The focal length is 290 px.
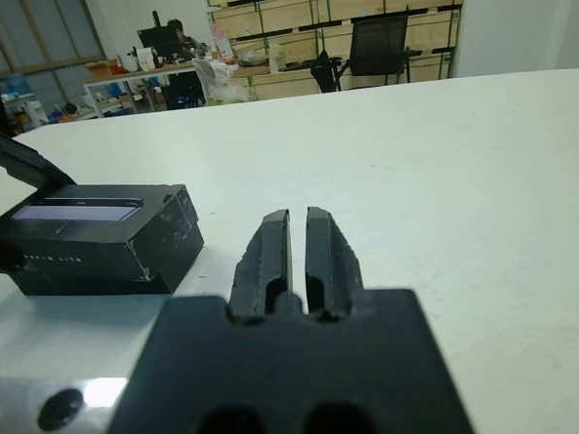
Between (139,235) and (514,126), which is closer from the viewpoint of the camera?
(139,235)

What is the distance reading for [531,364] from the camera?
0.097 metres

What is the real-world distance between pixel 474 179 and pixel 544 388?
0.528 ft

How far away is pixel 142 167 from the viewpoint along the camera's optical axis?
364 mm

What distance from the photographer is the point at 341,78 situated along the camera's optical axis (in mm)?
2184

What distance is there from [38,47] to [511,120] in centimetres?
483.5

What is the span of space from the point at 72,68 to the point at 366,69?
3.845m

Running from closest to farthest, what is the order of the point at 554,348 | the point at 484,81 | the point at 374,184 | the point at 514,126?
the point at 554,348, the point at 374,184, the point at 514,126, the point at 484,81

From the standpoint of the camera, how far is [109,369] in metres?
0.123

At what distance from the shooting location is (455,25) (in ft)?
6.866

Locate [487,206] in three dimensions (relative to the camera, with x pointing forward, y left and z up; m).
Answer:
(0.184, -0.128, 0.007)

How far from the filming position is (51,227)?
0.155 metres

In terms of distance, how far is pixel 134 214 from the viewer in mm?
155

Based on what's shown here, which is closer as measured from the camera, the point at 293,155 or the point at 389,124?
the point at 293,155

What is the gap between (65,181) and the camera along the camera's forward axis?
0.635 ft

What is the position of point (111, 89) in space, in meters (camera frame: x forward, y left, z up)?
(3.465, 2.061, 1.483)

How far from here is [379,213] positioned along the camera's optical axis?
0.195m

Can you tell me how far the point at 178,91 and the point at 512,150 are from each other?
3456 mm

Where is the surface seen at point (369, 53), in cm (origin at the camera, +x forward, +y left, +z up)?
(203.1, -55.4, 113.2)

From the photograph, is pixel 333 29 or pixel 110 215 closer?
pixel 110 215

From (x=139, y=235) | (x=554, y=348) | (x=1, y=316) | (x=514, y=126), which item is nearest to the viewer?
(x=554, y=348)

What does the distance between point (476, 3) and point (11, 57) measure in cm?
447.1

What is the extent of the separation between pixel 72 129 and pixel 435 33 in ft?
7.994
